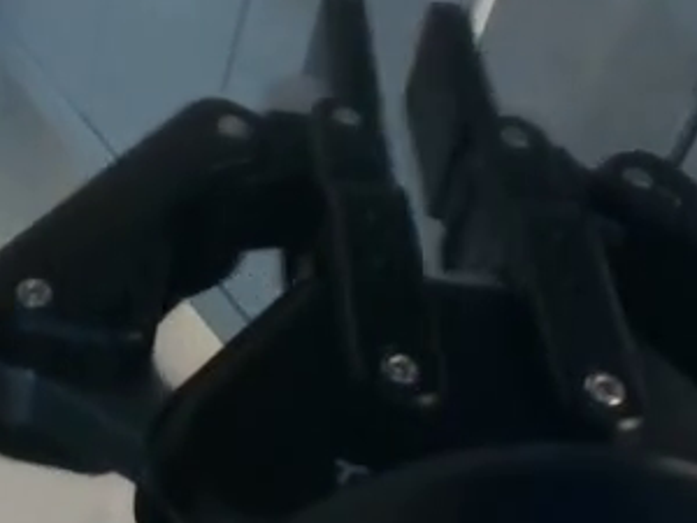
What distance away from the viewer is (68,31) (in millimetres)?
507

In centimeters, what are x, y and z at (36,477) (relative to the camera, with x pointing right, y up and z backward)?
(-17.9, -12.5, -80.0)

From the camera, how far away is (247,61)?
0.416 meters

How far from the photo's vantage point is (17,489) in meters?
0.798

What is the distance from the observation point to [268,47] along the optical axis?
1.329ft

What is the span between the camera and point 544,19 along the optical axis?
1.030ft

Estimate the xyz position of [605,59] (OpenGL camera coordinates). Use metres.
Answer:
(0.053, 0.042, -0.303)

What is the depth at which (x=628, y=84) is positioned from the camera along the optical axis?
0.300m

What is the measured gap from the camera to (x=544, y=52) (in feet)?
1.037

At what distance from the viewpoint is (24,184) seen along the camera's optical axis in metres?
0.642

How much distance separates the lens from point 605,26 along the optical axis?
0.301 metres

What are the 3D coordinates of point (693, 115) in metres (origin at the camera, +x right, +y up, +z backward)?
(0.067, 0.029, -0.288)
